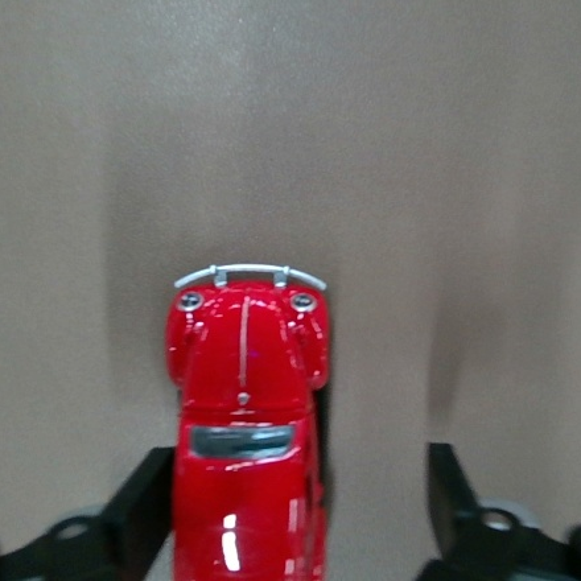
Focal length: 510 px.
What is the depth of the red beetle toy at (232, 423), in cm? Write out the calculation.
Real size ~ 3.6 cm
Opposite edges: (180, 423), (316, 423)
Size in pixels = 316 - 180 = 136 px
Distance = focal length * real size / size in pixels = 510 * 3.6 / 136 = 13.5 cm
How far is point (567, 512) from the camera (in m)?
0.174
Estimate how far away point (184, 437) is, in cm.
13.2
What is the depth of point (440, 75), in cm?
15.5
